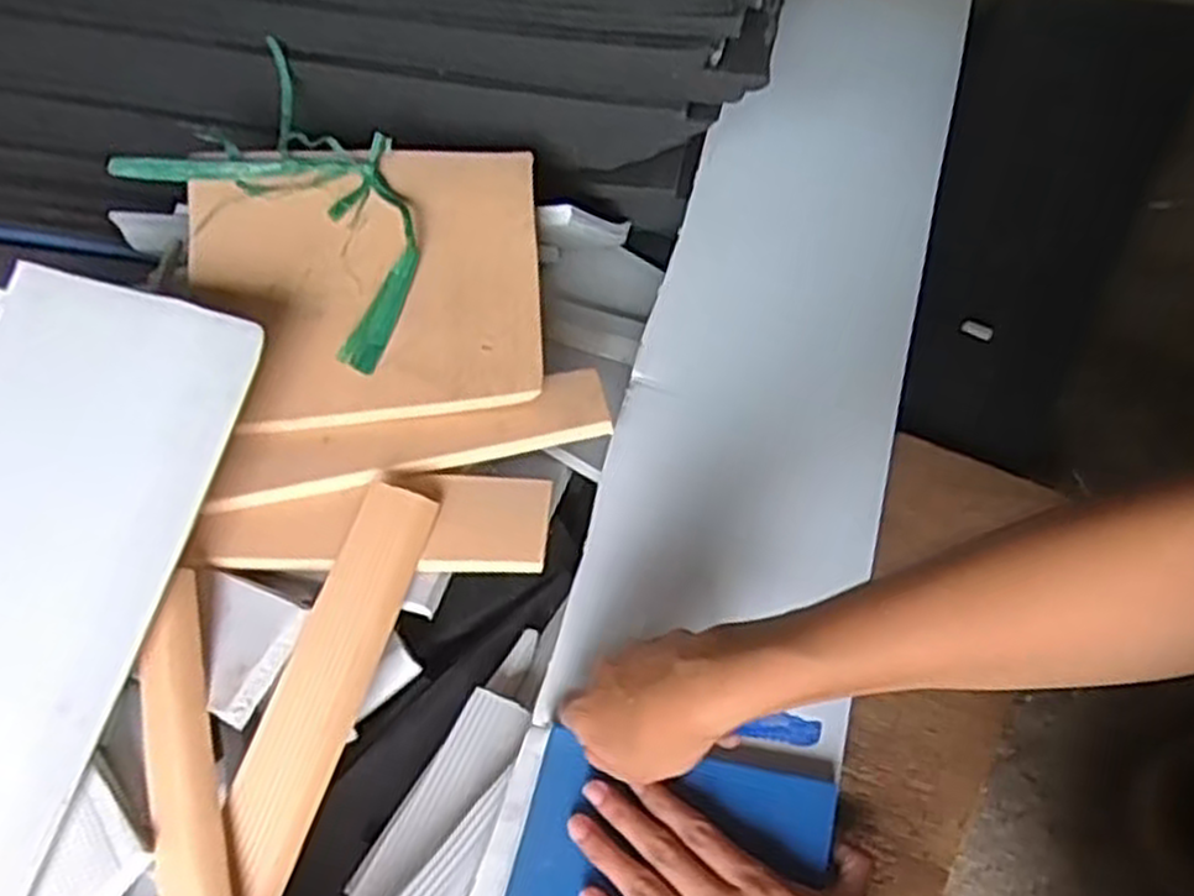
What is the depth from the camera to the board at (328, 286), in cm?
55.1
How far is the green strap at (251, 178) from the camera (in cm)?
56.8
